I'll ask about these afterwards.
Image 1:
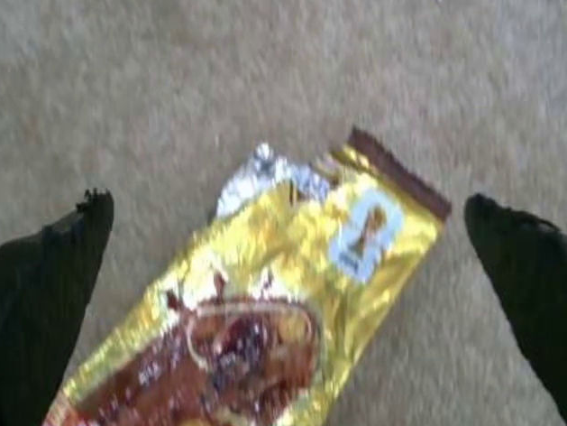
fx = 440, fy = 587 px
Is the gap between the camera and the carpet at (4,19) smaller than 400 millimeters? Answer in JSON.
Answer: {"answer": true}
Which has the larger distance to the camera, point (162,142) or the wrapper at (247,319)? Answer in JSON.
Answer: {"answer": "point (162,142)"}
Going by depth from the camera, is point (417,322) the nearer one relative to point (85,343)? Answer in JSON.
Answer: {"answer": false}
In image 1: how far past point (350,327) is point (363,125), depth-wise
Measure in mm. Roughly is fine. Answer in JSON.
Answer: {"answer_mm": 57}
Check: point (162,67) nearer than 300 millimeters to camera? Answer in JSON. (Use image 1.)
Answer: {"answer": true}
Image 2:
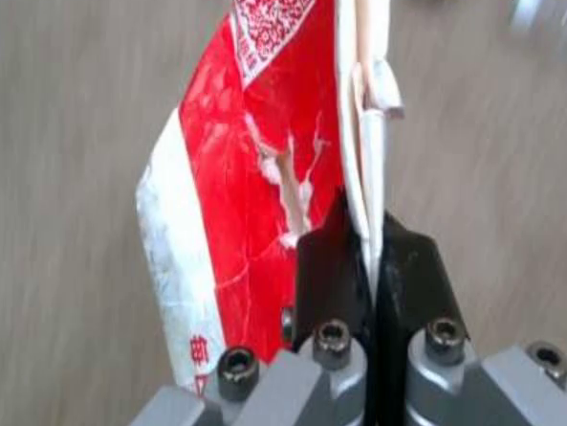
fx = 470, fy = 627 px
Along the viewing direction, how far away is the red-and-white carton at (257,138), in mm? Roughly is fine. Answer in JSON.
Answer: {"answer_mm": 170}
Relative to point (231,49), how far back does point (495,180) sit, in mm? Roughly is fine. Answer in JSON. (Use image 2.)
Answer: {"answer_mm": 231}
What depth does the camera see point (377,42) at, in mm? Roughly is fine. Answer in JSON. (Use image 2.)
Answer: {"answer_mm": 116}
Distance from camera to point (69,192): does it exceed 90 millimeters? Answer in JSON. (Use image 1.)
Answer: {"answer": true}
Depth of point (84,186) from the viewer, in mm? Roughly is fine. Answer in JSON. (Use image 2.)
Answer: {"answer_mm": 346}
